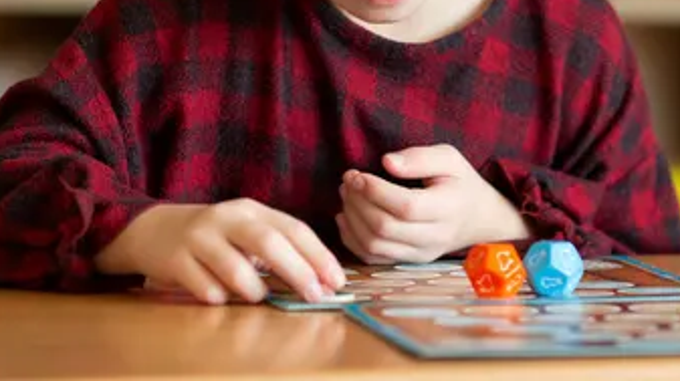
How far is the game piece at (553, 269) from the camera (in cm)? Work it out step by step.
Edges: (525, 268), (584, 268)
Physical size ≈ 2.6 cm
Apparent size = 584 − 525 = 59 px
Focal length ≈ 3170 px
Distance from the camera = focal length × physical size / apparent size = 3170 × 2.6 / 59 = 139.7 cm
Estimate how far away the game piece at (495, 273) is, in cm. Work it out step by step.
Edges: (464, 270), (525, 270)
Physical size ≈ 2.6 cm
Apparent size = 525 − 464 = 61 px
Distance from the camera = focal length × physical size / apparent size = 3170 × 2.6 / 61 = 135.1 cm
